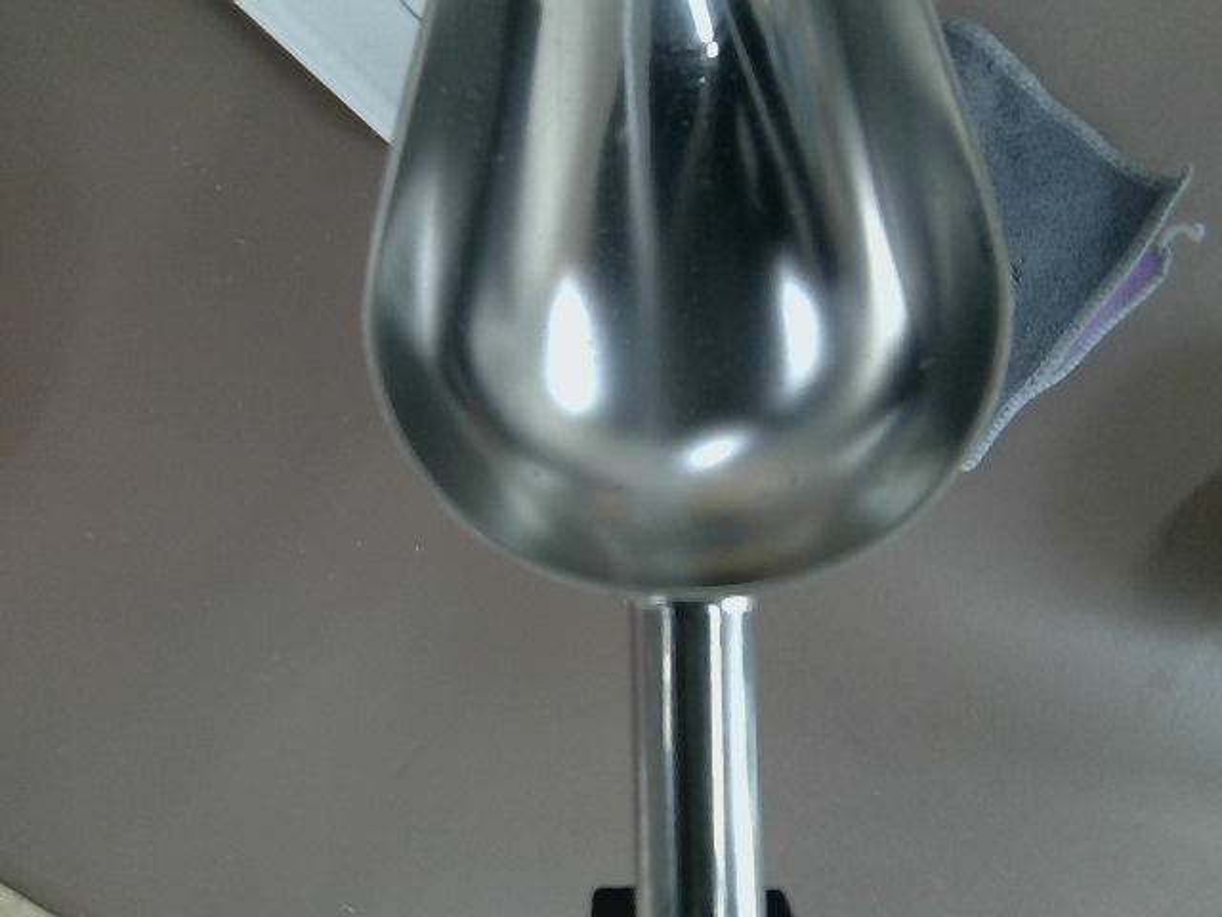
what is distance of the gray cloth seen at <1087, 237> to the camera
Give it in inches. 12.8 inches
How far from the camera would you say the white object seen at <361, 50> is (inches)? 11.8 inches
